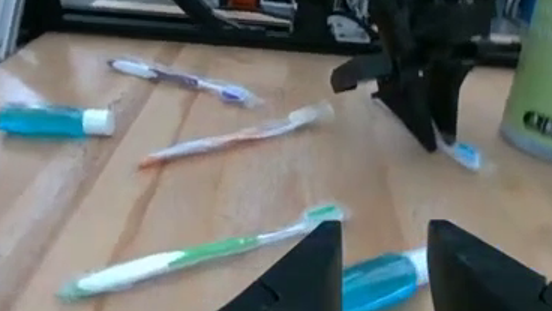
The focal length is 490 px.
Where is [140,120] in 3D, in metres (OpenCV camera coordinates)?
(-0.127, -0.033, 0.483)

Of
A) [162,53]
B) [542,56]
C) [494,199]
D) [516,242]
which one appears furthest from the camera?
[162,53]

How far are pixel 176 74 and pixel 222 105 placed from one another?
8.1 centimetres

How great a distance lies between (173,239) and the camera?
1.109 feet

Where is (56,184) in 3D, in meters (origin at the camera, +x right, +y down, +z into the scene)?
(-0.163, 0.021, 0.389)

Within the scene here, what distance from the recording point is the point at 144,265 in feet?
1.007

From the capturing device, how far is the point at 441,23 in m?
0.416

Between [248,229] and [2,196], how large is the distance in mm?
178

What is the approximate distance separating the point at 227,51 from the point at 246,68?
2.64 inches

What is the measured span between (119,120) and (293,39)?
295 millimetres

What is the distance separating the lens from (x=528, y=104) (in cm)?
44.9

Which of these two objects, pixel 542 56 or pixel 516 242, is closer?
pixel 516 242

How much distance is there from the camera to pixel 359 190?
1.300 ft

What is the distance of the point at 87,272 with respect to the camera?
0.309 m

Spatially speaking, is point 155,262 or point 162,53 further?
point 162,53

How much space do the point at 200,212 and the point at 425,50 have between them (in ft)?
0.806

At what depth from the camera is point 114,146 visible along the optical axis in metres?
0.441

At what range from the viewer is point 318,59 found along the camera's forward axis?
670 millimetres

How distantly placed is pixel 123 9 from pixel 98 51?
0.123 metres

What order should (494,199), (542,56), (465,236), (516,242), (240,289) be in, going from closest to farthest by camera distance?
(465,236) → (240,289) → (516,242) → (494,199) → (542,56)

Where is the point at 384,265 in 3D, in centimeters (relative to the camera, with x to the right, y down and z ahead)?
(6.8, 6.8, 29.7)

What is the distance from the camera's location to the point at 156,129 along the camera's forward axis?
1.542 feet

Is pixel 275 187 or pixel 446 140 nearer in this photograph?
pixel 275 187
